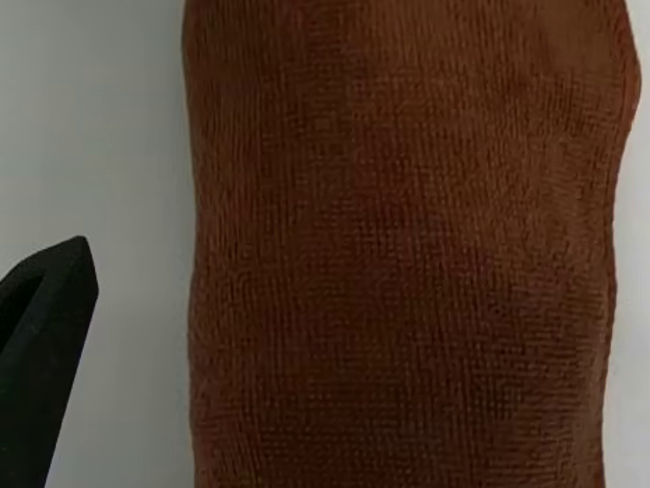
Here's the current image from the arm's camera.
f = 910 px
- Guess how far the point at column 178, row 140 is from the lens. Measure in mm.
- 214 millimeters
- Distance of the point at column 379, row 90 from the lens? Measure in mm.
- 143 millimeters
- I want to know how far the point at column 146, row 347 is from the camera. Measure in mm.
- 206 millimeters
- Please tell me the depth of the point at column 452, row 246 as seen from the camera. Measure in mm.
- 137 millimeters
- How far back from the lens is the point at column 379, row 297? Measure in mm.
- 137 millimeters
- what's the real distance the point at column 256, row 460 to the point at column 379, row 297
Measure in mm.
- 31 millimeters
